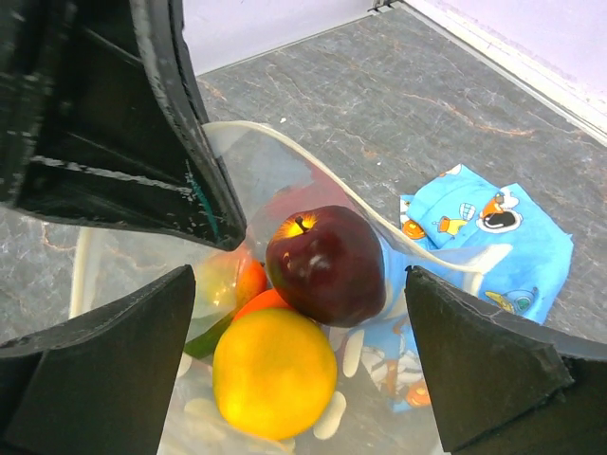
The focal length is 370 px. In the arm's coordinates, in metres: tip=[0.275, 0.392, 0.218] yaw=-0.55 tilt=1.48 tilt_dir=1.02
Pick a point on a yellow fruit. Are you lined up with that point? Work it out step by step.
Yellow fruit: pixel (275, 365)
Going straight down, the gripper lands at: (299, 334)
Gap right in the image ≈ -0.014 m
Gap up in the image ≈ -0.018 m
Image right, in the arm's axes = (cos(yaw), sin(yaw)) = (cos(-0.55), sin(-0.55)) = (0.853, -0.523)
Image up, in the arm's axes = (-sin(yaw), cos(yaw)) = (0.523, 0.853)
Move = gap right × image right + gap up × image up = -0.014 × (0.853, -0.523) + (-0.018) × (0.523, 0.853) = (-0.021, -0.008) m
Target = tip + move = (0.275, 0.392) + (-0.021, -0.008) = (0.254, 0.384) m
Distance to move = √((-0.021)² + (-0.008)²) = 0.022 m
Lined up (within 0.02 m)? 0.022 ≥ 0.02, so no
